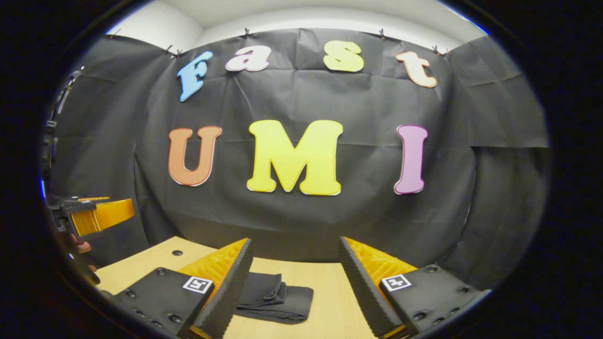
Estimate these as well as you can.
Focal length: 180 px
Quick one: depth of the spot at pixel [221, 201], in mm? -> 617
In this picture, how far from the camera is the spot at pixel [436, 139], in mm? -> 588
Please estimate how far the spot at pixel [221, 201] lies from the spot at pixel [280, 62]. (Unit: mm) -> 747
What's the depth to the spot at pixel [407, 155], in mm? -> 589
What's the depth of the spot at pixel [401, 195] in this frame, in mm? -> 598
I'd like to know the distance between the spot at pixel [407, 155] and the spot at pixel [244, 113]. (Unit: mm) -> 688
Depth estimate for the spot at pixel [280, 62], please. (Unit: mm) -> 640
